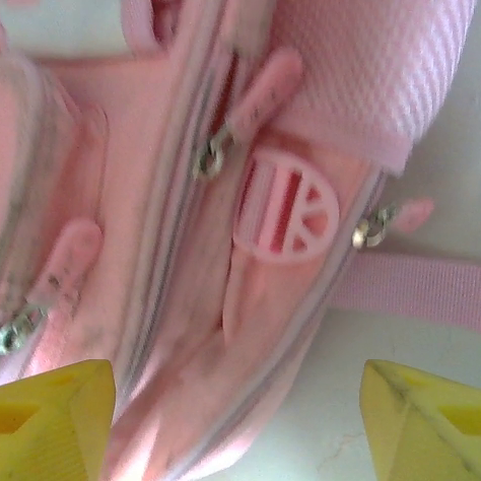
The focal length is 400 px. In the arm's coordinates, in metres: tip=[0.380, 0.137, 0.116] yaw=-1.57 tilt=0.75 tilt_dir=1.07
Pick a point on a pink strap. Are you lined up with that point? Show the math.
Pink strap: pixel (458, 293)
Where the gripper would land, going straight down: (386, 293)
Gap right in the image ≈ 0.028 m
Gap up in the image ≈ 0.005 m
Image right, in the arm's axes = (cos(yaw), sin(yaw)) = (cos(-1.57), sin(-1.57)) = (0.001, -1.000)
Image up, in the arm's axes = (-sin(yaw), cos(yaw)) = (1.000, 0.001)
Move = gap right × image right + gap up × image up = 0.028 × (0.001, -1.000) + 0.005 × (1.000, 0.001) = (0.005, -0.028) m
Target = tip + move = (0.380, 0.137) + (0.005, -0.028) = (0.385, 0.109) m
Distance to move = √(0.005² + (-0.028)²) = 0.028 m
Lined up (within 0.02 m)? 0.028 ≥ 0.02, so no
